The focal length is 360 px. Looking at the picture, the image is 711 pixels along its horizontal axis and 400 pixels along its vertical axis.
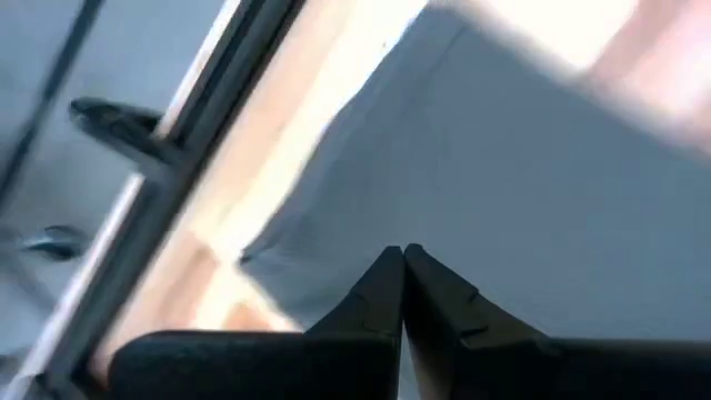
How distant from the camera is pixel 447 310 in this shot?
0.066 metres

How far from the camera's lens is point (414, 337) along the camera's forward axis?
88 mm

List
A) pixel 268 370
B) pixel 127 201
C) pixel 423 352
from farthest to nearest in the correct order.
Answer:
pixel 127 201 → pixel 423 352 → pixel 268 370

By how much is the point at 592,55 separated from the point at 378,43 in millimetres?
103

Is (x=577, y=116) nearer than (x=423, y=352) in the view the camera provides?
No

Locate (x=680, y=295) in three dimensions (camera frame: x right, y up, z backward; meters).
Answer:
(0.146, -0.042, -0.161)

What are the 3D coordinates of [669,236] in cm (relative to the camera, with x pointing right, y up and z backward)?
(14.1, -1.5, -16.1)

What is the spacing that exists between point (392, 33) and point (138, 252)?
202 mm

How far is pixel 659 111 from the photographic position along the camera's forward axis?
0.525 feet

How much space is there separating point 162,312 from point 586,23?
289 mm

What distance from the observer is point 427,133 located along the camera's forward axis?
187 millimetres

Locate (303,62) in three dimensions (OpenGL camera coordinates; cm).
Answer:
(-3.1, 7.9, -20.2)

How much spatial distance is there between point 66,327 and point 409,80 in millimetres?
274

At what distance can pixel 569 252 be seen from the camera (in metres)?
0.172

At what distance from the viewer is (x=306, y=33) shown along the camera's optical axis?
7.91 inches

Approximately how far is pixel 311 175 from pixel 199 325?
0.121m

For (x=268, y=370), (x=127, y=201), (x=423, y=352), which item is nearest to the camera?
(x=268, y=370)

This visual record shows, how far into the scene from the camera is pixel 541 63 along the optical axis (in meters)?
0.172

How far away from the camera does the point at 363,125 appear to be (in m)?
0.195

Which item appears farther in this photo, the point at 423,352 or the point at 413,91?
the point at 413,91

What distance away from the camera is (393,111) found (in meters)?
0.191

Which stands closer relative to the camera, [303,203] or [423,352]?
[423,352]

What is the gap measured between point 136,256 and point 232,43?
0.145 m
